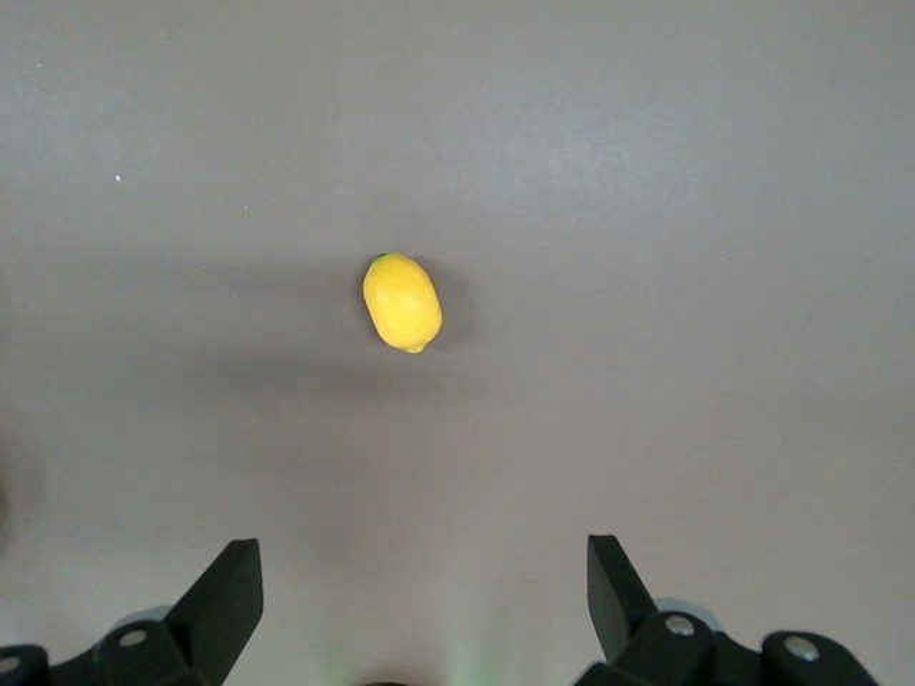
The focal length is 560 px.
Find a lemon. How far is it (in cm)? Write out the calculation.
Pixel: (398, 292)
Edges: (385, 255), (420, 350)
Size in the image = √((420 − 385)² + (350 − 255)²) = 101 px
True size ≈ 9.0 cm
Distance from the camera = focal length × true size ÷ size in the image = 560 × 9.0 ÷ 101 = 49.9 cm
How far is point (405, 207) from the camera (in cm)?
50.7
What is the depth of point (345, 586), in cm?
61.2
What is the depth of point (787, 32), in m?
0.463
